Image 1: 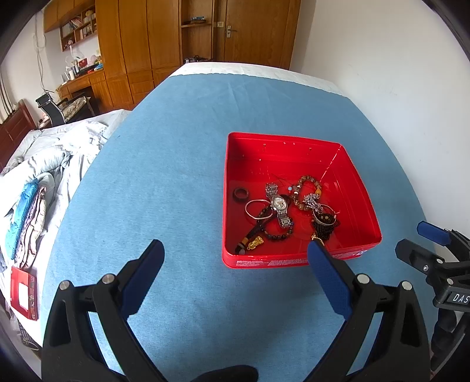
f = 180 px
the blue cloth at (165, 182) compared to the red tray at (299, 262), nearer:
red tray
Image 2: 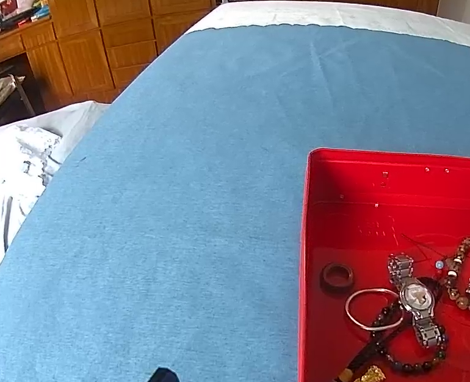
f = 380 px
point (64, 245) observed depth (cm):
38.9
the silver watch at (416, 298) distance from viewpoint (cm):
25.7
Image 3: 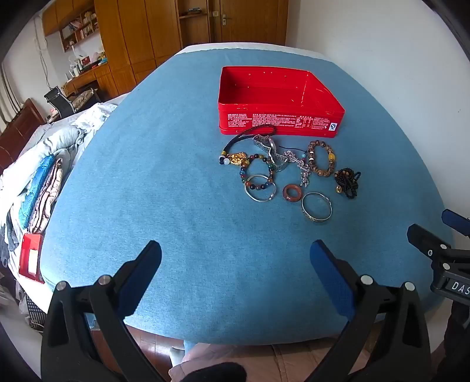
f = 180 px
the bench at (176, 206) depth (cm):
24.6
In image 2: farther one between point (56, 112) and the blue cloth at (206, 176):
point (56, 112)
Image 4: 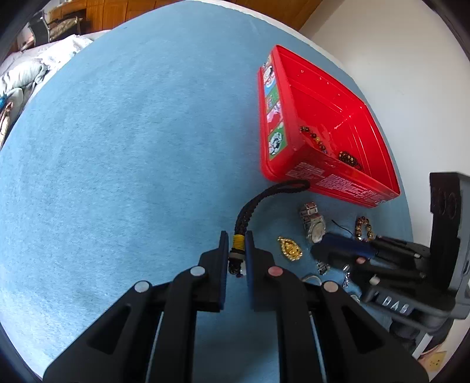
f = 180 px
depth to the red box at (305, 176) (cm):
17.8
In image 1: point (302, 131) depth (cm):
46.7
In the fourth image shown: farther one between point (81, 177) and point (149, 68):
point (149, 68)
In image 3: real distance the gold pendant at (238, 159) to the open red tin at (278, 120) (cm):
10.8
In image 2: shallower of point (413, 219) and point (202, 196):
point (413, 219)
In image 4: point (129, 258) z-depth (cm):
11.5
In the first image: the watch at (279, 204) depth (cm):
29.5
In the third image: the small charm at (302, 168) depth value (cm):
27.4
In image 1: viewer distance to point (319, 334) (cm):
18.2
